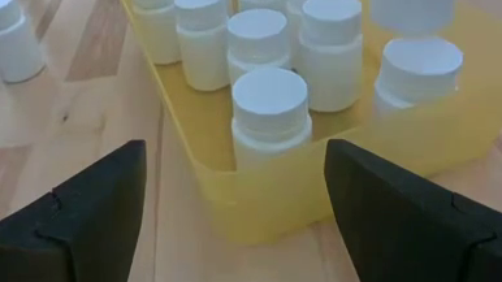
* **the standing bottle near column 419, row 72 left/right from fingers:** Right: 9cm
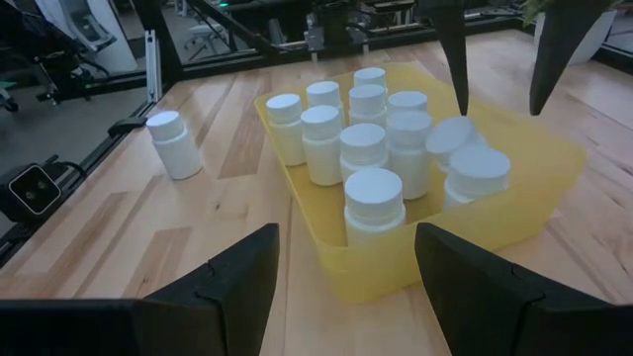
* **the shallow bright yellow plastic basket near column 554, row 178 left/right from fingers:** Right: 13cm
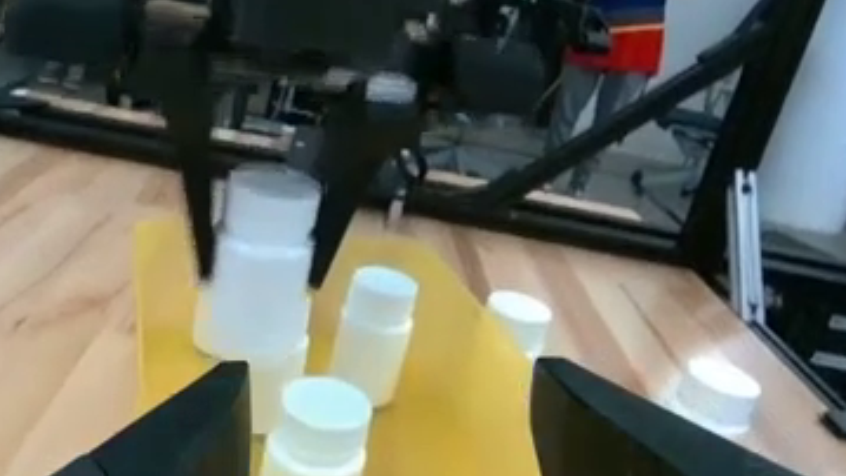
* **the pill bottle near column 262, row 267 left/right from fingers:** Left: 4cm
